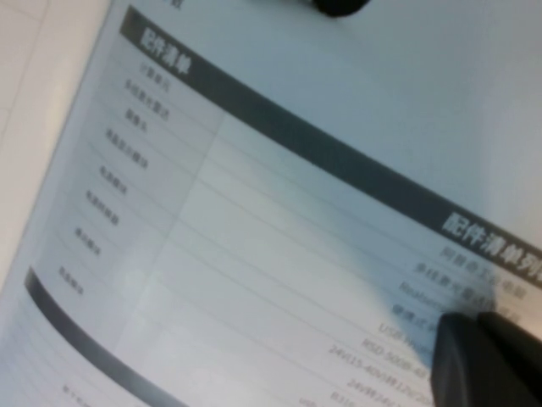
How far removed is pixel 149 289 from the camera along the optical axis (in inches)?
5.69

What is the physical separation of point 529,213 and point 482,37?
1.50 inches

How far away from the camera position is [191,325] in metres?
0.14

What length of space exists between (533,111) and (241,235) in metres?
0.07

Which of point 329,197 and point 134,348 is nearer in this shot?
point 329,197

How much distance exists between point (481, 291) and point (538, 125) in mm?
38

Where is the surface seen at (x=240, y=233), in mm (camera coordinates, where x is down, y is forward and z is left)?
(5, 131, 8)

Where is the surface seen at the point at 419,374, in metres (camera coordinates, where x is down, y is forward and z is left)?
(0.039, 0.125, -0.036)

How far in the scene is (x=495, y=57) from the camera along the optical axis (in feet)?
0.34

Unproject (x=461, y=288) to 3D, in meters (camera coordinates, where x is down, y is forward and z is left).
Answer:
(0.017, 0.118, -0.044)

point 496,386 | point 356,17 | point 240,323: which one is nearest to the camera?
point 496,386

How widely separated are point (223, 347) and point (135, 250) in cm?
3.6

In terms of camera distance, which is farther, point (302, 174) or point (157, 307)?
point (157, 307)

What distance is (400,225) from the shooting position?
118mm

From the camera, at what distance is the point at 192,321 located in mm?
142

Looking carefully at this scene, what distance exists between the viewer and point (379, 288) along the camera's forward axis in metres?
0.12

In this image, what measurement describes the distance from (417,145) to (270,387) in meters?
0.07

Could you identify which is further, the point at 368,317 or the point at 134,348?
the point at 134,348

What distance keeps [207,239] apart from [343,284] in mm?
37

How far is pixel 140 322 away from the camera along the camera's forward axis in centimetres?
14.8

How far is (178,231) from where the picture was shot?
137mm

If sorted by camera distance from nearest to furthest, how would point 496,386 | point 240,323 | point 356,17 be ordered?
point 496,386, point 356,17, point 240,323

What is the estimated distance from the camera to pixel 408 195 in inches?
4.56
